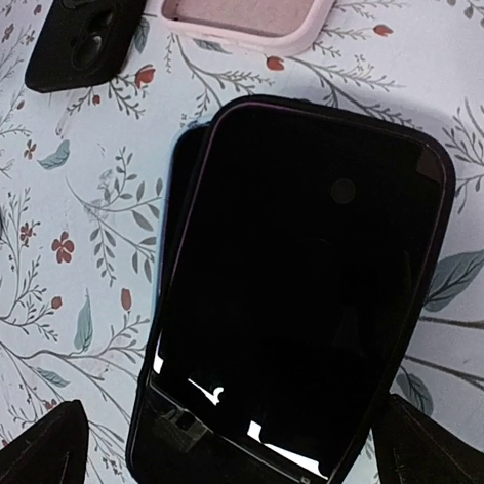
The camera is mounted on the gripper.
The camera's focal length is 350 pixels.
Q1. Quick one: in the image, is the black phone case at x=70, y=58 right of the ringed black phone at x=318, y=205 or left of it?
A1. left

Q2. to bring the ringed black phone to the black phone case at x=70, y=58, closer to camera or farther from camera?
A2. farther

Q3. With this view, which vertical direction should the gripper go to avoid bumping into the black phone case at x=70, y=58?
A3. down

